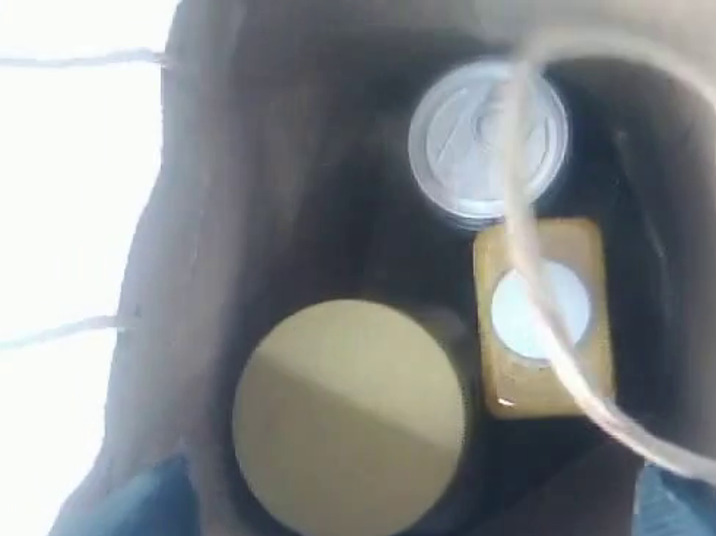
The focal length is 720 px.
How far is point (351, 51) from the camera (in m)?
0.304
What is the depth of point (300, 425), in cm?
27.4
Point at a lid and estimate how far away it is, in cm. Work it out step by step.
Location: (349, 412)
Edge pixels: (233, 422), (465, 422)
Size in the image = 465 - 233 = 232 px
True size: about 9.1 cm
Distance from the camera = focal length * true size / size in the image = 720 * 9.1 / 232 = 28.2 cm
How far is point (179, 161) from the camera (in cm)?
22.1
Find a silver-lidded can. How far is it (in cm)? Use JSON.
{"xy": [455, 142], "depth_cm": 30.8}
